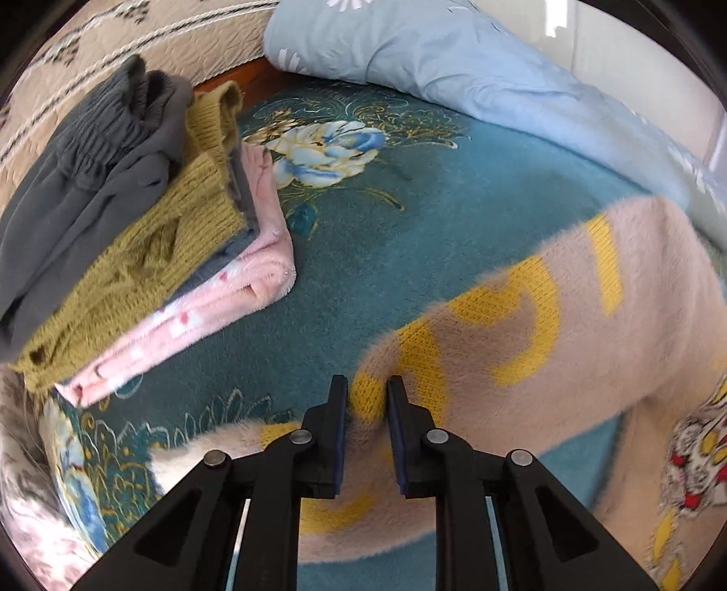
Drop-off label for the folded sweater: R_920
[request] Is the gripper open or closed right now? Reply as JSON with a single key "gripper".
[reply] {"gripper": "open"}
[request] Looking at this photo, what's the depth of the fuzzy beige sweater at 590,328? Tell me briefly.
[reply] Roughly 134 mm from the viewpoint.
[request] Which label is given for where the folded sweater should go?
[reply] R_920
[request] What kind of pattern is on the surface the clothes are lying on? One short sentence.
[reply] It has a floral pattern with large blooms and gold outlined leaves.
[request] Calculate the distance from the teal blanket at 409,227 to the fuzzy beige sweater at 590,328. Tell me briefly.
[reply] Roughly 169 mm.
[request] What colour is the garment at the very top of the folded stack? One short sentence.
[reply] The top garment in the stack is dark grey.
